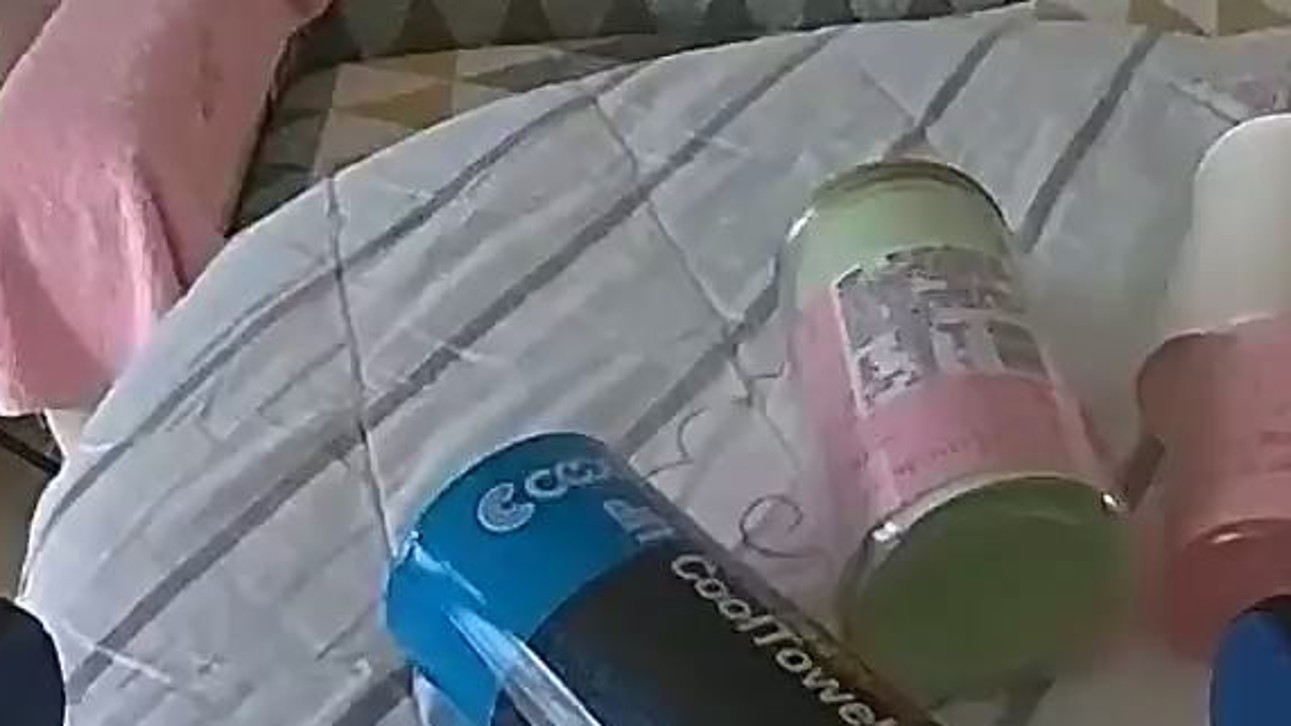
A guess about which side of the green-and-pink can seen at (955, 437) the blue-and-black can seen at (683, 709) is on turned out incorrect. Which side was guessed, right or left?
right
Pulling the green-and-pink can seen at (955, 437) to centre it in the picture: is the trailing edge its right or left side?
right
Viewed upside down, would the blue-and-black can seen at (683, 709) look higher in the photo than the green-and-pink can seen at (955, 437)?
yes
